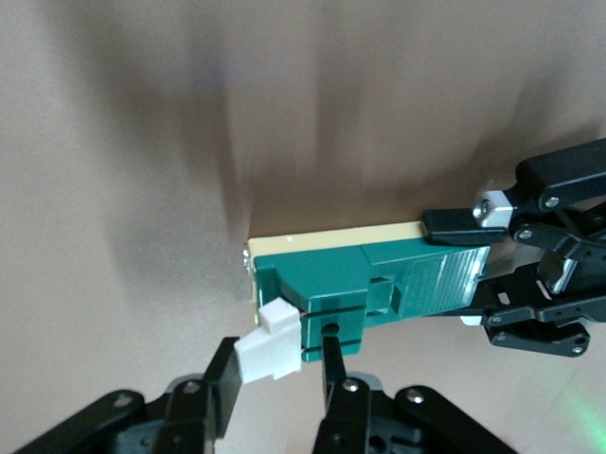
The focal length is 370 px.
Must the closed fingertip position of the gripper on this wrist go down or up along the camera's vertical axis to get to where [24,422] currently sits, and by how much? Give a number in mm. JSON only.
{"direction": "down", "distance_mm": 54}

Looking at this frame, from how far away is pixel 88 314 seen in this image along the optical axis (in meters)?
0.183

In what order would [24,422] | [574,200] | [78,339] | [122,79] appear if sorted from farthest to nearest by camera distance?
[24,422]
[78,339]
[574,200]
[122,79]

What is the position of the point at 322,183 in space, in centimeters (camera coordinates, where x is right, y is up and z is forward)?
(0.8, 2.1, 17.3)

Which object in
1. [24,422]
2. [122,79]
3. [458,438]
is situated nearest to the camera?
[458,438]

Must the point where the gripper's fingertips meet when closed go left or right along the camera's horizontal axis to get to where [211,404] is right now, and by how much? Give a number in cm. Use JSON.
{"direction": "left", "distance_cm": 1.8}

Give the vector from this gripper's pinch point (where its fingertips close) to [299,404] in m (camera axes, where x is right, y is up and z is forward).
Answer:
(0.007, -0.068, 0.101)

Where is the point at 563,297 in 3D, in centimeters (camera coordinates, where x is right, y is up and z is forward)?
(13.8, -3.7, 19.3)

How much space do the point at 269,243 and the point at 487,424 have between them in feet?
1.070

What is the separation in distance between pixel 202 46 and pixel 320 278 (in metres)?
0.102

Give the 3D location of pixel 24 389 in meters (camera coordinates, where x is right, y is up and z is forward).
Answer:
(-0.155, -0.089, 0.201)

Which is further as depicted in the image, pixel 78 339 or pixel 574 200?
pixel 78 339

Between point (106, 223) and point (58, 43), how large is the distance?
0.071 metres

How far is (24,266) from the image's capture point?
16.3 cm

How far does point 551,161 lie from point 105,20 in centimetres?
18.9

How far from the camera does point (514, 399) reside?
34.1cm

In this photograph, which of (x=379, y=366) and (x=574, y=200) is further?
(x=379, y=366)

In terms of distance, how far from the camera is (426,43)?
5.87 inches

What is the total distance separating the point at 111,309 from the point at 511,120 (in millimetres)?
221

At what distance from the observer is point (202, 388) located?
11.7 centimetres

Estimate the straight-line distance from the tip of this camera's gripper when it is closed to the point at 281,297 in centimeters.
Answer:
2.8

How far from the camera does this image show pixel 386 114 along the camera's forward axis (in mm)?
162

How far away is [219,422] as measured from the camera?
0.124 m

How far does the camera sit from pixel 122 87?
134mm

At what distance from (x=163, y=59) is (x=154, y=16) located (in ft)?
0.044

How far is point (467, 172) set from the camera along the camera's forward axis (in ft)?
0.618

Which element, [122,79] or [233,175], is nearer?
[122,79]
